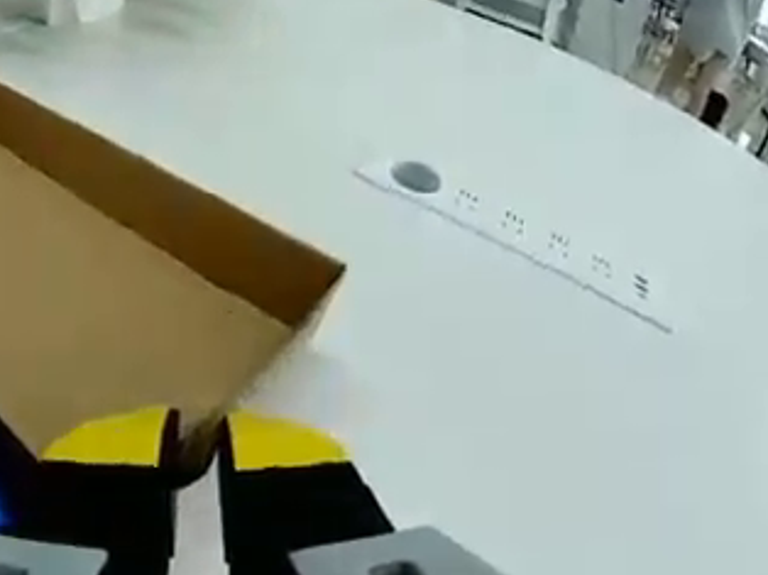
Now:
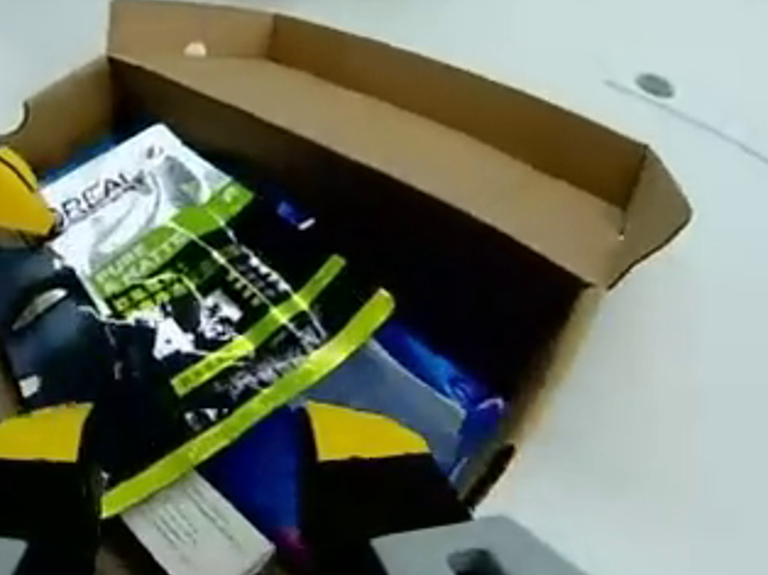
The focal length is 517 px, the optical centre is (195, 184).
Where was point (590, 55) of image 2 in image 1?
[352, 138]
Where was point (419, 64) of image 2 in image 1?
[101, 154]
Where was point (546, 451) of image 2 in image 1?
out of view
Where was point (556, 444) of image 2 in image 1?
out of view
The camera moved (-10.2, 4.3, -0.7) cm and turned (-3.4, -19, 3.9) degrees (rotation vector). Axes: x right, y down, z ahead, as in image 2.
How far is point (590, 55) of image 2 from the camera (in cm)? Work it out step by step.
In image 1: (352, 138)
Lens distortion: too large to triangulate
Depth ≈ 35.6 cm
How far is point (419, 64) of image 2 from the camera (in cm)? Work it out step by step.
In image 1: (101, 154)
Lens distortion: too large to triangulate
Depth ≈ 30.7 cm
